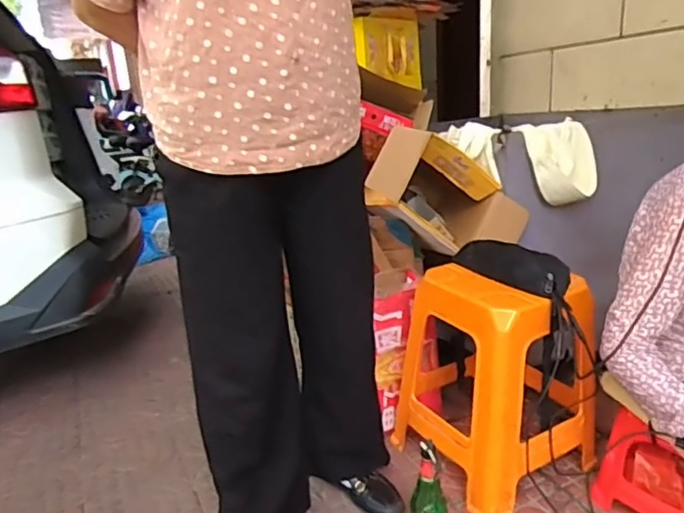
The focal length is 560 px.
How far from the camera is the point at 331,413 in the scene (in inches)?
43.44

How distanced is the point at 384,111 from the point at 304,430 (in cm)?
82.5

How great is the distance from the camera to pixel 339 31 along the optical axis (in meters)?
0.871

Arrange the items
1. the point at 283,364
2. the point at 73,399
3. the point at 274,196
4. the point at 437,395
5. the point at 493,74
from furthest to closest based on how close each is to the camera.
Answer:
1. the point at 493,74
2. the point at 73,399
3. the point at 437,395
4. the point at 283,364
5. the point at 274,196

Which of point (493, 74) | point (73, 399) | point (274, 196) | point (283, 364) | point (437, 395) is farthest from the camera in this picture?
point (493, 74)

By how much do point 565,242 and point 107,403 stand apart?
4.853 feet

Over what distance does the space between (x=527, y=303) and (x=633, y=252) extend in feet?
0.671

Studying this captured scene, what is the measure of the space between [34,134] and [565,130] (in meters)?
1.401

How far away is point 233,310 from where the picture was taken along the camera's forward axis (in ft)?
3.259

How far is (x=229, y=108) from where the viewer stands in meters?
0.819

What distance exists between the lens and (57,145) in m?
2.396

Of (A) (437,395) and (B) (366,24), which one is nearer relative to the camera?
(A) (437,395)

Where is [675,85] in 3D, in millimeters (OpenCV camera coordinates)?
(1040, -529, 1748)

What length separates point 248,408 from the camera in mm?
1029

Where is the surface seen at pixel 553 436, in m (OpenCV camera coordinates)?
(0.454, 0.387, 1.172)

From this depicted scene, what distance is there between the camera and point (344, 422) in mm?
1135

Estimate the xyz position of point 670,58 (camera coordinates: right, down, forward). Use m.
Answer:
(1.016, -0.609, 1.738)

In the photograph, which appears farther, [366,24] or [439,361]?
[366,24]

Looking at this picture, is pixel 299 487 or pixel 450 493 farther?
pixel 450 493

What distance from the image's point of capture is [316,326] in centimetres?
104.4

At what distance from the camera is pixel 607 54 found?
1.938 metres

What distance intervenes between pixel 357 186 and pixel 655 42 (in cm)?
134.3

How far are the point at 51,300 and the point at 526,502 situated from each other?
139.9 centimetres
